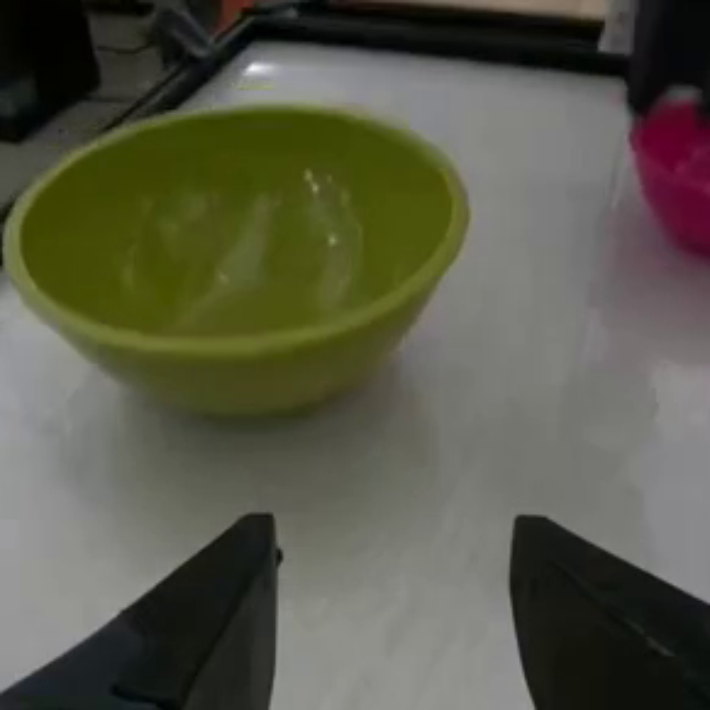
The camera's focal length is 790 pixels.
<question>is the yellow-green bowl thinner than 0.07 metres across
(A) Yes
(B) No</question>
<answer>(B)</answer>
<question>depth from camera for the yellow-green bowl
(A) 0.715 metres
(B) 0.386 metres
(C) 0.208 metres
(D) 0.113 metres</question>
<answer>(B)</answer>
